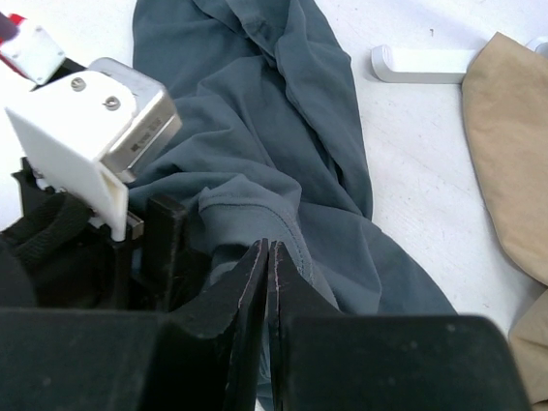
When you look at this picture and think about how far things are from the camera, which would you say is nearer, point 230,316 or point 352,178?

point 230,316

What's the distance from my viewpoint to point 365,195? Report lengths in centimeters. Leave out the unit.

34.7

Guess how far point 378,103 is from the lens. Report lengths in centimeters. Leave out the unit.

40.0

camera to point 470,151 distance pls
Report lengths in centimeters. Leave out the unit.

38.4

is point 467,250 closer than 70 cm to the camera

yep

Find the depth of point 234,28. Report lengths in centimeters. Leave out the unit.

40.4

